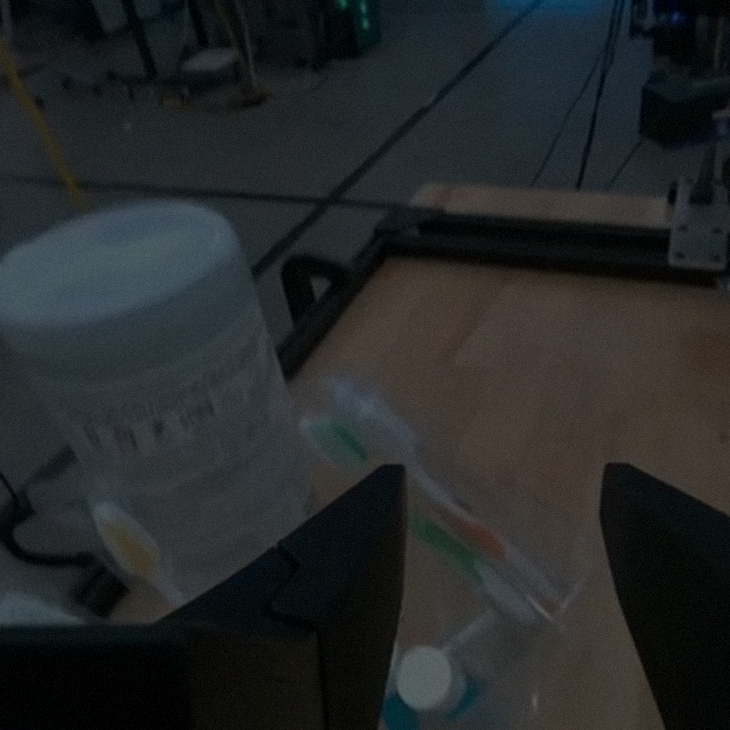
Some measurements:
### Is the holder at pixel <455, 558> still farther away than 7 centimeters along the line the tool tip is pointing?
Yes.

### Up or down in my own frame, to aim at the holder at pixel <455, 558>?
Down.

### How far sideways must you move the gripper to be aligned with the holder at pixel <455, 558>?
0.4 centimeters left.

